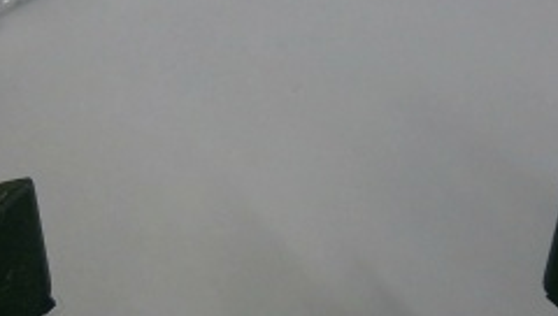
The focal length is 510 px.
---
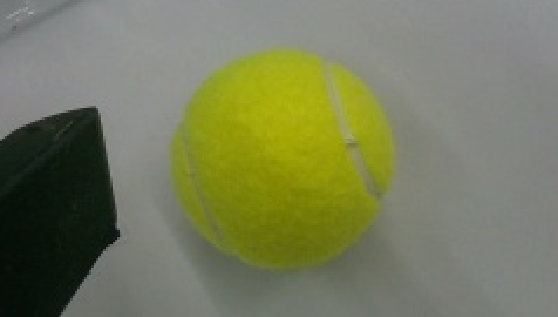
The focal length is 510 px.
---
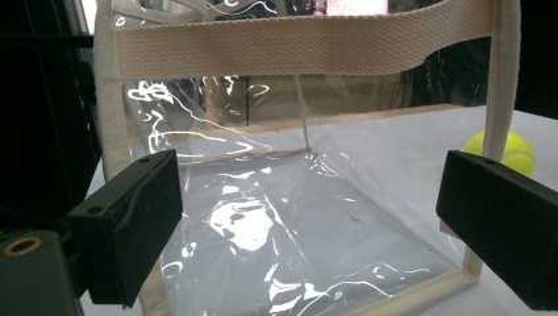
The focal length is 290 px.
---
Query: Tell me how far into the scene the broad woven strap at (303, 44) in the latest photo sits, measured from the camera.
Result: 12.5 centimeters
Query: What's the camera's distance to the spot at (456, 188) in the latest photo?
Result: 9.1 centimeters
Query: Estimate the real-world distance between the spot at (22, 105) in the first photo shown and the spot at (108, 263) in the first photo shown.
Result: 9.1 centimeters
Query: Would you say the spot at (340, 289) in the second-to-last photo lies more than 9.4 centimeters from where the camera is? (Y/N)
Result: Y
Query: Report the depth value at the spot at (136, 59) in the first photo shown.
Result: 22.0 centimeters
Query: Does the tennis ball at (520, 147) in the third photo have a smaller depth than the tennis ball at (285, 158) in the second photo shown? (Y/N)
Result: N
